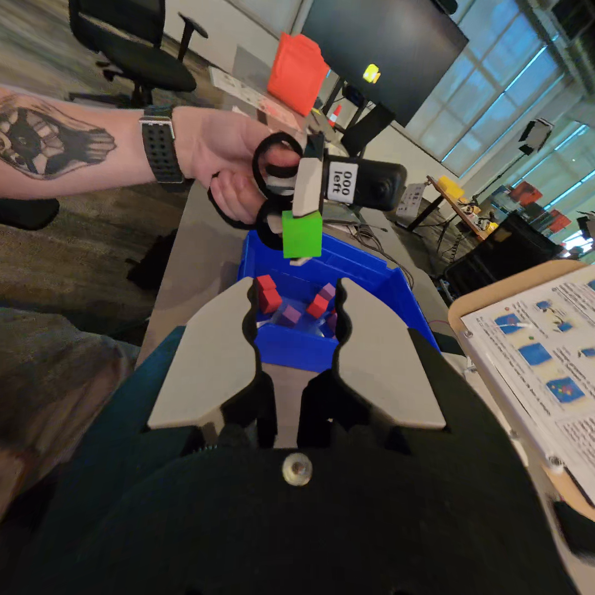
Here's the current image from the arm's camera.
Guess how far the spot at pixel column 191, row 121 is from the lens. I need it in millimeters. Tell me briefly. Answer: Around 229 millimeters.
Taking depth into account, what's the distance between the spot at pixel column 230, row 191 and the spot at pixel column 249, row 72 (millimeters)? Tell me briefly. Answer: I get 1972 millimeters.
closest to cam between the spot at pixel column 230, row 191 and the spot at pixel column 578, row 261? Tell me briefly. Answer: The spot at pixel column 230, row 191 is closest.
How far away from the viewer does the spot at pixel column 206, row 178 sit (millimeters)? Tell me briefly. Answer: The spot at pixel column 206, row 178 sits about 249 millimeters away.
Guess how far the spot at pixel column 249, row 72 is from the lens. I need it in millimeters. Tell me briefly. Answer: 1625 millimeters or so.
